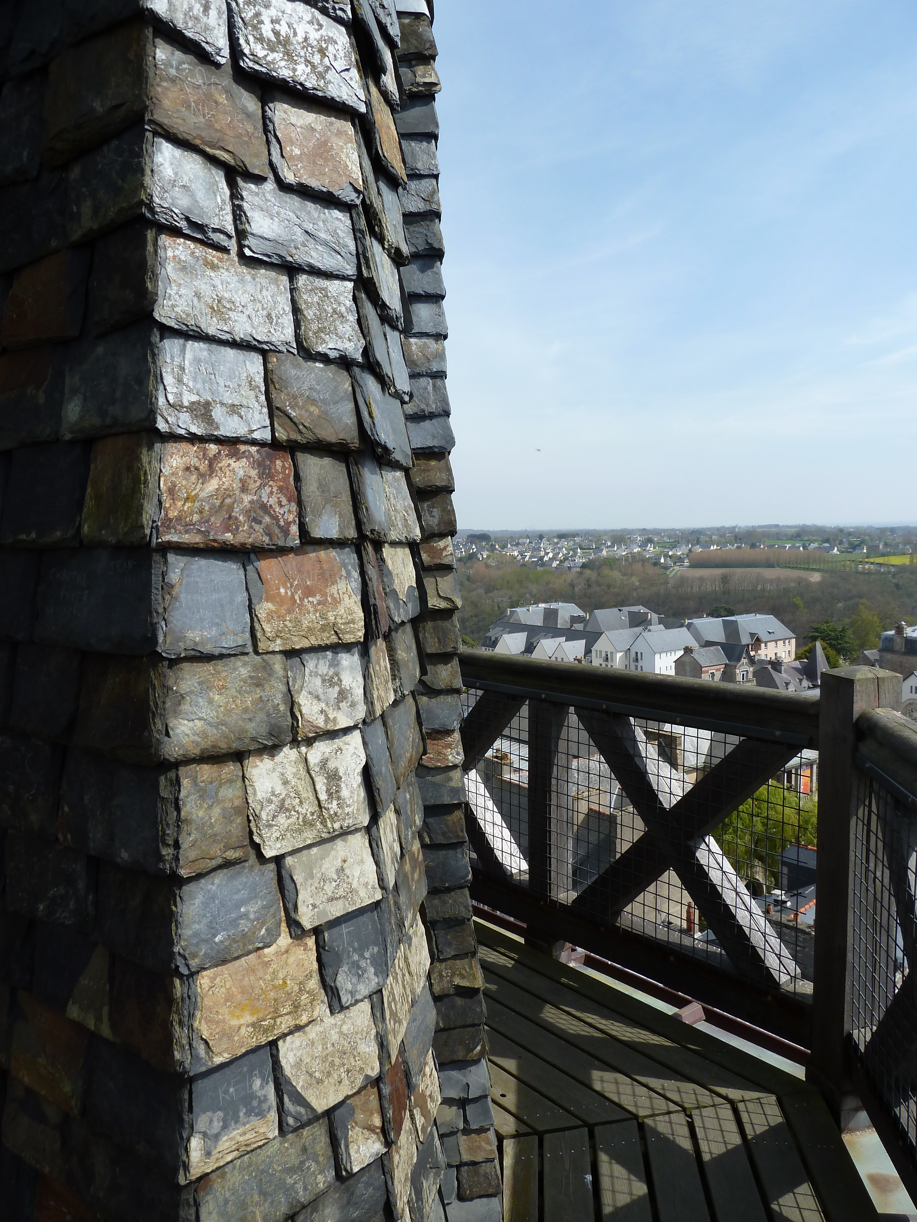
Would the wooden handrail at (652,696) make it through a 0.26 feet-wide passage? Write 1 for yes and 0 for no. 0
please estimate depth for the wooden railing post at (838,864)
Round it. Around 7 feet
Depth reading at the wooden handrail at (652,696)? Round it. Around 8 feet
